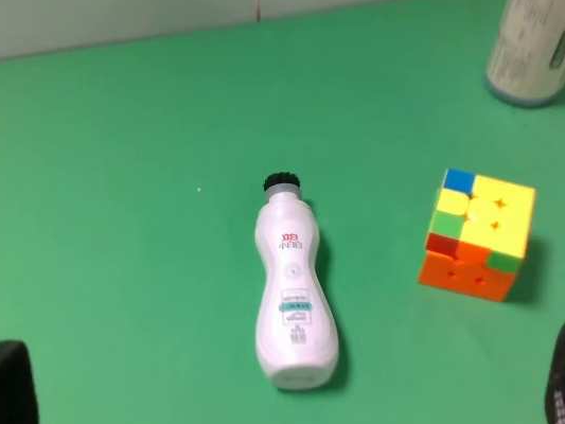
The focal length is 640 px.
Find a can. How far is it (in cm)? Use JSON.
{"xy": [542, 32], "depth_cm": 40.9}
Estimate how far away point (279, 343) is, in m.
0.309
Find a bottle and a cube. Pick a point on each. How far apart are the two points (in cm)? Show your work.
Bottle: at (292, 286), depth ≈ 33.0 cm
Cube: at (478, 233), depth ≈ 31.4 cm
Gap across the image ≈ 9.4 cm
Depth gap = 33.0 − 31.4 = 1.6 cm
Straight-line distance = √(gap across the image² + depth gap²) = √(9.4² + 1.6²) = 9.5 cm
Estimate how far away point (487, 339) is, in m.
0.331
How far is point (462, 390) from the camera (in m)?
0.314
